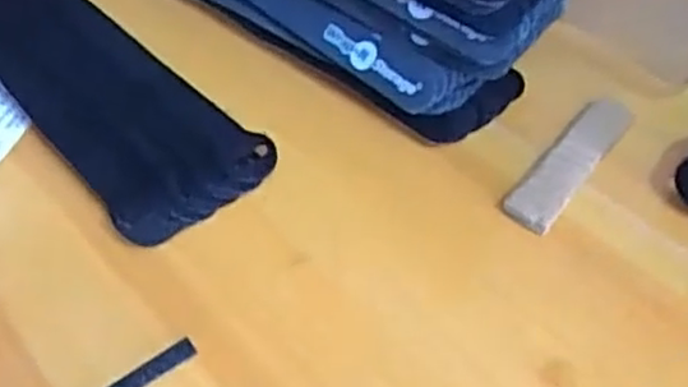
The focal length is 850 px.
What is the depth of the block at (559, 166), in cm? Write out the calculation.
Endpoints: (616, 100), (519, 223)
True size ≈ 6.9 cm
Apparent size = √((616 - 519)² + (223 - 100)²) = 157 px
Distance = focal length · true size / apparent size = 850 · 6.9 / 157 = 37.4 cm
